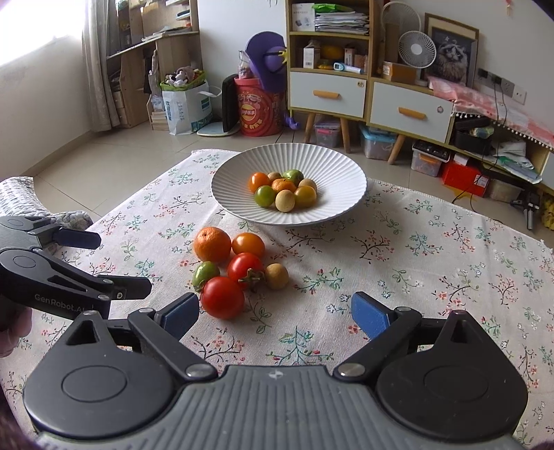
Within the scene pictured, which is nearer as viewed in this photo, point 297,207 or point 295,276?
point 295,276

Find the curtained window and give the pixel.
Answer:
(100, 59)

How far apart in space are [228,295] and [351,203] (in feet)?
0.565

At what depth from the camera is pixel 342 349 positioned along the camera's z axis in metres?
0.203

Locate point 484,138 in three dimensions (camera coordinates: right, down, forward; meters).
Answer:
(0.880, -0.403, 0.753)

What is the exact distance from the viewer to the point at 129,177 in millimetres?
1142

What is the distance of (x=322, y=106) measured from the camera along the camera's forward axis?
1.061 meters

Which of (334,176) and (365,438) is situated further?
(334,176)

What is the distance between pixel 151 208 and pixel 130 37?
2327mm

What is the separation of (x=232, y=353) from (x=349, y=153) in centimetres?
117.8

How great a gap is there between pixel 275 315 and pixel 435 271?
0.192 meters

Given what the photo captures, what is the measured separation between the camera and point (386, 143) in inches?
42.03

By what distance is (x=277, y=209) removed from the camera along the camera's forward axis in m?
0.328

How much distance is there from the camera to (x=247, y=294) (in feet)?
0.826

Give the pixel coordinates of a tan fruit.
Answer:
(276, 276)

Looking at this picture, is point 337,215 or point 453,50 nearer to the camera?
point 337,215

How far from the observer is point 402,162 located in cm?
112.3

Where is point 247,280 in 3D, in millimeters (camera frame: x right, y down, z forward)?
(-25, 41, 233)

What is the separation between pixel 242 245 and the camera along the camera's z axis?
27.0 cm
